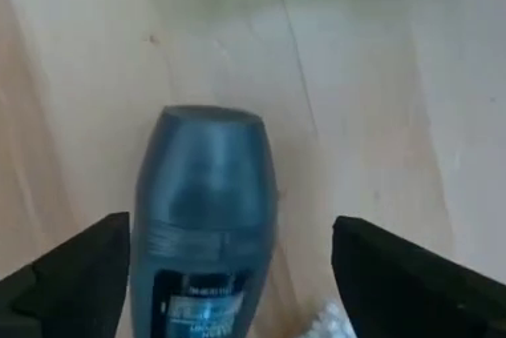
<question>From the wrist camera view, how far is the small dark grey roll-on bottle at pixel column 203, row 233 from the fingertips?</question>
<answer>1.8 cm</answer>
